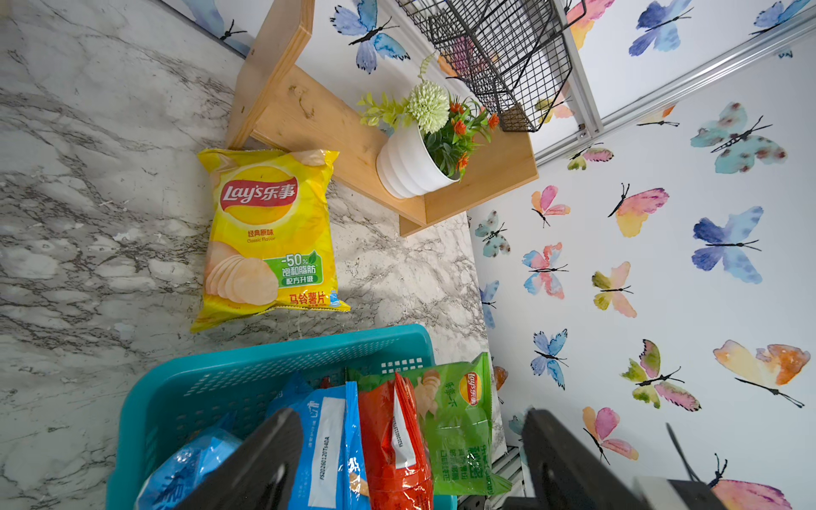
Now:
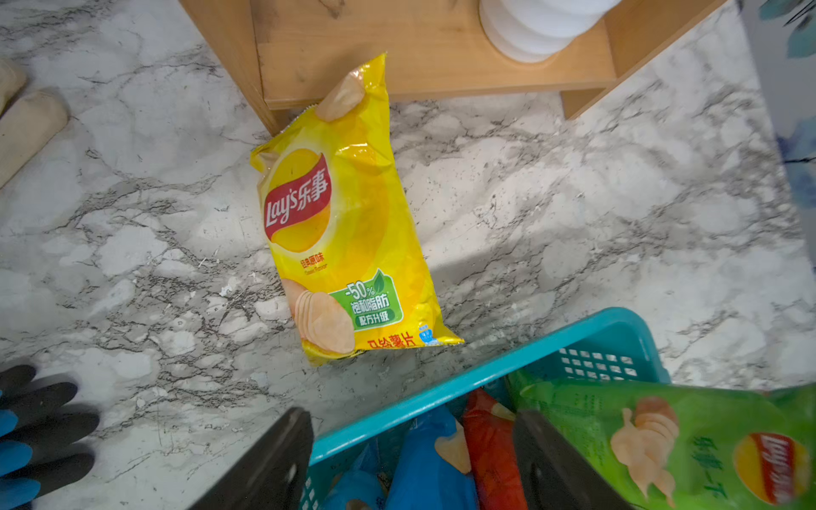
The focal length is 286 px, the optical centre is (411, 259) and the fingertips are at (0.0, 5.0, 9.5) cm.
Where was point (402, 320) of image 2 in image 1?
[322, 283]
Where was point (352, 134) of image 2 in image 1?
[316, 177]
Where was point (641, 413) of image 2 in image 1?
[425, 378]
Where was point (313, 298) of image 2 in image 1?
[241, 262]
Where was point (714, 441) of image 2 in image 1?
[453, 382]
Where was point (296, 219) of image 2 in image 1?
[257, 204]
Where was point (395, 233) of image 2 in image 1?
[327, 236]
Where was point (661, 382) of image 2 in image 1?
[434, 365]
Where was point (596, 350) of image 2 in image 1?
[402, 359]
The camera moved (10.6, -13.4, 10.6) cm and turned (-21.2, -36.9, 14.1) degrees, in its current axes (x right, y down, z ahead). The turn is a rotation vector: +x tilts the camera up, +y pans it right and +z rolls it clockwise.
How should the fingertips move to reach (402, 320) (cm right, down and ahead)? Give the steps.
Match in image 1: (322, 283)
Lens distortion: small
With the camera's turn undone = (322, 283) rotated by (21.2, 36.9, -14.1) degrees = (508, 169)
Shift in y = 169 − 320 = -151 px
Pixels from centre = 169 − 259 = -90 px
Depth = (focal length × move down − pixels from centre × move ahead) / shift = (286 × (-13.4) − (-90) × 10.6) / (-151) = (-3832.4 − (-954)) / (-151) = -2878.4 / (-151) = 19.1 cm
Right of the camera ≈ -0.6 cm
Down from the camera ≈ 3.8 cm
Offset = (right, down, depth) − fingertips = (-0.6, 3.8, 19.1) − (0.0, 5.0, 9.5) = (-0.6, -1.2, 9.6) cm
Is that point where the fingertips would close? no
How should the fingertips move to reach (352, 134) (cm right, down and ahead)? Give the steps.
Match in image 1: (316, 177)
Lens distortion: small
With the camera's turn undone = (316, 177) rotated by (21.2, 36.9, -14.1) degrees = (471, 51)
Shift in x = 471 − 352 = 119 px
Pixels from centre = 471 − 411 = 60 px
Depth = (focal length × move right − pixels from centre × move ahead) / shift = (286 × 10.6 − 60 × 10.6) / 119 = (3031.6 − 636) / 119 = 2395.6 / 119 = 20.1 cm
Right of the camera ≈ -4.1 cm
Down from the camera ≈ -8.2 cm
Offset = (right, down, depth) − fingertips = (-4.1, -8.2, 20.1) − (0.0, 5.0, 9.5) = (-4.1, -13.2, 10.6) cm
Is that point where the fingertips would close? no
